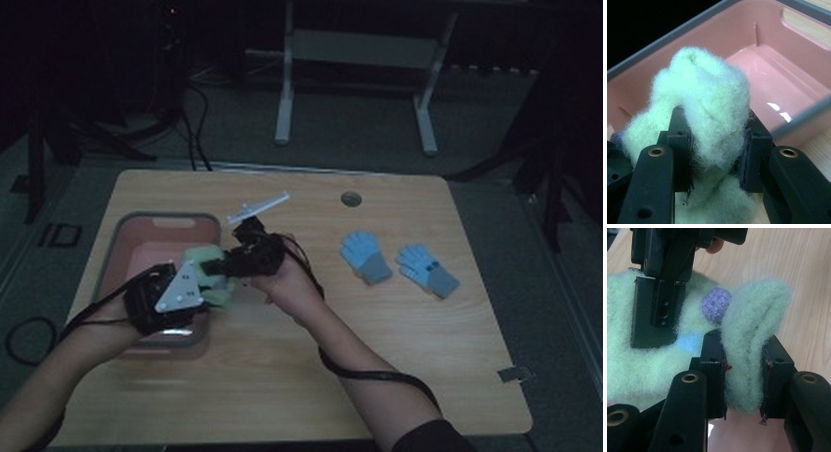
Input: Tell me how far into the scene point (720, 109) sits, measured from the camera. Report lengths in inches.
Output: 3.0
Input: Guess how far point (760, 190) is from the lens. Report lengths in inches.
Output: 3.3
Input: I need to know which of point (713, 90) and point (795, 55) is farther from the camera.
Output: point (795, 55)
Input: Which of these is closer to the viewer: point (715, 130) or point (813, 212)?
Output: point (813, 212)
